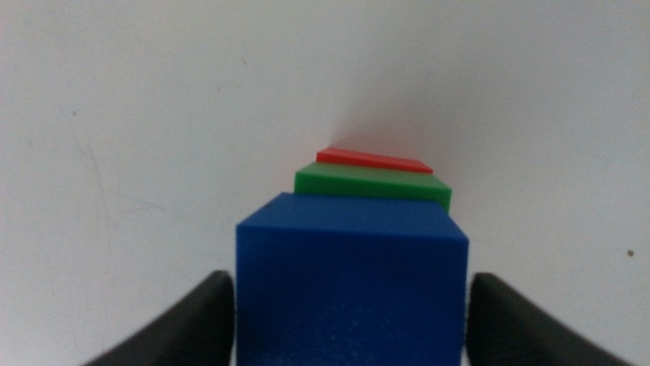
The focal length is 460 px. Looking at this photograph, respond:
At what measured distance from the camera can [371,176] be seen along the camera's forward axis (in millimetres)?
169

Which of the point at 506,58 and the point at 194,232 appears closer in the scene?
the point at 506,58

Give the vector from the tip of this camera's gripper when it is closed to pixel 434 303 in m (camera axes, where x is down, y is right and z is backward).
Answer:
(-0.005, 0.019, 0.014)

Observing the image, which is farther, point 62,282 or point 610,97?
point 62,282

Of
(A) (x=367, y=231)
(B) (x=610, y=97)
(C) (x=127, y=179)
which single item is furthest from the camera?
(C) (x=127, y=179)

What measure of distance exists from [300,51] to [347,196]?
11.0cm

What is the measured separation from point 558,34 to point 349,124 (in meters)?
0.108

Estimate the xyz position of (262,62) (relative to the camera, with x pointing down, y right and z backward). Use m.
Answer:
(-0.063, -0.029, -0.236)

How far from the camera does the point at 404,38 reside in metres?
0.228

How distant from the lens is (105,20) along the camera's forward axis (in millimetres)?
242

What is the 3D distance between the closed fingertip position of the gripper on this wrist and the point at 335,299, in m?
0.015

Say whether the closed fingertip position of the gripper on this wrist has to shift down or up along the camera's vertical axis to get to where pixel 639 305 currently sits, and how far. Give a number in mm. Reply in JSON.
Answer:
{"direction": "down", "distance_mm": 28}

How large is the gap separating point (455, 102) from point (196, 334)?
18.2 centimetres

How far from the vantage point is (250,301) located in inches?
4.17

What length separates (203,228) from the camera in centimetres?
24.6

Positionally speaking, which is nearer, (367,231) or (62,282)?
(367,231)

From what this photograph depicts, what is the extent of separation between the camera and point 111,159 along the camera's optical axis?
24.7cm

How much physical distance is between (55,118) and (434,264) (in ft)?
0.744

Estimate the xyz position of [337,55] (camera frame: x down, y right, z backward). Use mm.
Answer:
(-66, 10, -232)

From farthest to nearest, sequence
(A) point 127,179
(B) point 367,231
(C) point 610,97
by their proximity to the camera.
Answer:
1. (A) point 127,179
2. (C) point 610,97
3. (B) point 367,231

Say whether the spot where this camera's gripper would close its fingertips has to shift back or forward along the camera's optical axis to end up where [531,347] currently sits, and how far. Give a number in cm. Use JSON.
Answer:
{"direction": "back", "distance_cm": 3.7}

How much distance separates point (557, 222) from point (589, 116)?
0.175 feet

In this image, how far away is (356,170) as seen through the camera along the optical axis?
18.5 centimetres

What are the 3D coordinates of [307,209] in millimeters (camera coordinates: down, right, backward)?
(7, -3, -126)

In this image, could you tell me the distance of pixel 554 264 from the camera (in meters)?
0.230

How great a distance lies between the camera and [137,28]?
241 mm

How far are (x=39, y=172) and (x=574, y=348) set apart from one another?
0.860 ft
